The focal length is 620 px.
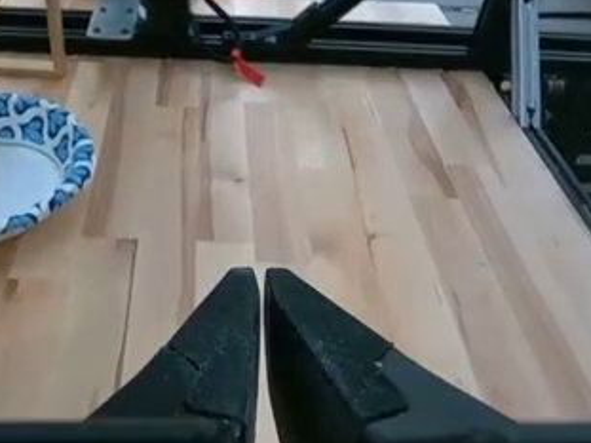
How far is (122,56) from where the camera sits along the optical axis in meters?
0.65

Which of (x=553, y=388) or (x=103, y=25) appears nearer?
(x=553, y=388)

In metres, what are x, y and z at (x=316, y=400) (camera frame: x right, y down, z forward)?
(0.002, 0.021, 0.075)

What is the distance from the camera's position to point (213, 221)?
18.89 inches

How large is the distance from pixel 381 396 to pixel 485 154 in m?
0.56

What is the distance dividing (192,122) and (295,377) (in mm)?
511

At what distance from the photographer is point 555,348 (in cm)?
44.2

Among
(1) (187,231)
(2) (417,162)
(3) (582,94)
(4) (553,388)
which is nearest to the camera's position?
(4) (553,388)

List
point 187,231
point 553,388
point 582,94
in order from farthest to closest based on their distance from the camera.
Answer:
point 582,94
point 187,231
point 553,388

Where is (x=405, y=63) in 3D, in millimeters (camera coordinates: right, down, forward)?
(120, -177, 705)

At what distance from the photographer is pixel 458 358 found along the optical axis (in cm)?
42.3

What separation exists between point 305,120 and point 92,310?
0.961ft

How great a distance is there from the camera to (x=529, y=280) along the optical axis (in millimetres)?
486

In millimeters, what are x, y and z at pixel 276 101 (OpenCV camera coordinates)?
(-21, -121, 620)

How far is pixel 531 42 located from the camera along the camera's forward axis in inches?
25.65

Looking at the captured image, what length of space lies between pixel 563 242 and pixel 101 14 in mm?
516

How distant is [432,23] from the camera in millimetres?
757

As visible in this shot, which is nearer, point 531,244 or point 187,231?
point 187,231

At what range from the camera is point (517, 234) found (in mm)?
522

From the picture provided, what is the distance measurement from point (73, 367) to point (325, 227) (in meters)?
0.22

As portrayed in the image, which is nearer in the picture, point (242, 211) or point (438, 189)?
point (242, 211)

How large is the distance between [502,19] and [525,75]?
0.07m

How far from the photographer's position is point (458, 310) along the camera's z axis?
1.484 ft
